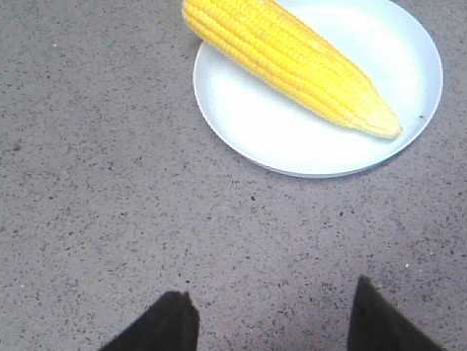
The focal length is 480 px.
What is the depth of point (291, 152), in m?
0.344
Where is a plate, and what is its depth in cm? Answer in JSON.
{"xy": [272, 139], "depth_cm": 35.0}
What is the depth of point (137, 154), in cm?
35.6
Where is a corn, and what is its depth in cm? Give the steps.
Pixel: (286, 61)
Edges: (275, 89), (315, 33)
Size in the image = sqrt((315 - 275)**2 + (89 - 33)**2) = 69 px
True size ~ 4.6 cm
Depth = focal length * true size / size in the image = 480 * 4.6 / 69 = 32.0 cm
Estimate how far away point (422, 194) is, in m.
0.331
